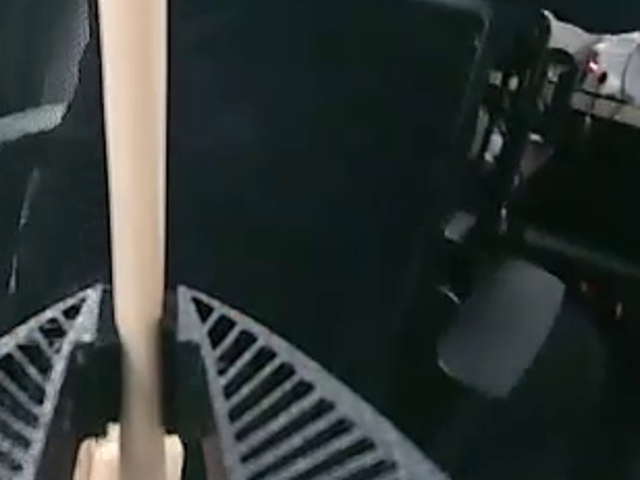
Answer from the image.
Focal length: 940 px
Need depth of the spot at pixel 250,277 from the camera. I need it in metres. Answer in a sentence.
The distance from the camera to the spot at pixel 250,277 is 0.606 m.
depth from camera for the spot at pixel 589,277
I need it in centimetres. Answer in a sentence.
Measured from the camera, the spot at pixel 589,277 is 149.6 cm away.
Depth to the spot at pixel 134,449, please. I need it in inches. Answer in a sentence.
The estimated depth of the spot at pixel 134,449 from the camera is 5.2 in.
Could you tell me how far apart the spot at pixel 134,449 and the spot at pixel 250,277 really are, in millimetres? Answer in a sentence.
In the real scene, the spot at pixel 134,449 and the spot at pixel 250,277 are separated by 475 mm, point to point.
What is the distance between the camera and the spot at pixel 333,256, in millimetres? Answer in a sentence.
From where the picture was taken, the spot at pixel 333,256 is about 591 mm away.
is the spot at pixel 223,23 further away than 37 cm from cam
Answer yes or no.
yes
